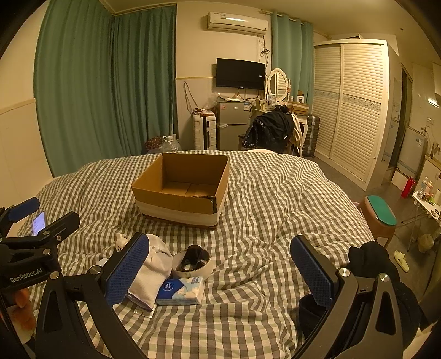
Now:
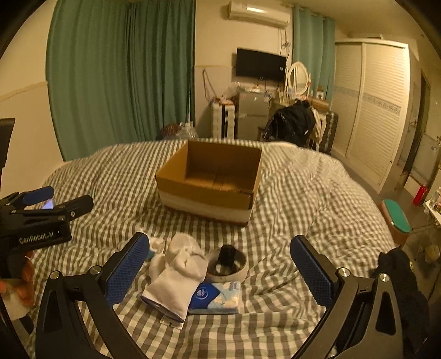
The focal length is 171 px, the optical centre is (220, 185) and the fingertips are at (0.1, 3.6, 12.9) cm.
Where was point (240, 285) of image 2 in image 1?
[203, 280]
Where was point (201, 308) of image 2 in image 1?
[166, 299]
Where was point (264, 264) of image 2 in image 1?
[229, 262]
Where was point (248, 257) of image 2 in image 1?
[215, 256]
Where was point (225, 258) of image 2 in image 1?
[193, 257]
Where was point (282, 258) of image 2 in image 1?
[247, 257]
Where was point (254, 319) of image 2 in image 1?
[211, 308]
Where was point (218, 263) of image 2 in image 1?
[188, 262]
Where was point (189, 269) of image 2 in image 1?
[154, 264]
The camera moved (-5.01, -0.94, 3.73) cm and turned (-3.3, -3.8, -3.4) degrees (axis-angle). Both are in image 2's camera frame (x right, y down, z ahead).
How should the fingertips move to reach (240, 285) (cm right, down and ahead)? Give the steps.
Match in image 1: (203, 280)
Lens distortion: too large to triangulate
Depth ≈ 22.4 cm
Right of the camera ≈ 3.1 cm
Down from the camera ≈ 15.1 cm
Offset = (right, down, depth) - fingertips = (3.1, 15.1, 22.4) - (0.1, 3.6, 12.9) = (3.0, 11.5, 9.5) cm
Between the fingers? no
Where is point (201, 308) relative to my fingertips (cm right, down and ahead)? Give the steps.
Match in image 1: (166, 299)
Lens distortion: large, but it mostly cancels out here
Without the rotation = (166, 299) rotated by (3.3, 3.8, 3.4) degrees = (174, 280)
Disparity in y = 280 - 308 = -28 px
Pixels from centre = 280 - 185 = 95 px
Depth = (focal length × move down - pixels from centre × move ahead) / disparity = (171 × (-0.94) - 95 × 3.73) / (-28) = (-160.74 - 354.35) / (-28) = -515.09 / (-28) = 18.4 cm
Right of the camera ≈ -2.6 cm
Down from the camera ≈ 16.4 cm
Offset = (right, down, depth) - fingertips = (-2.6, 16.4, 18.4) - (0.1, 3.6, 12.9) = (-2.7, 12.8, 5.5) cm
Between the fingers? no
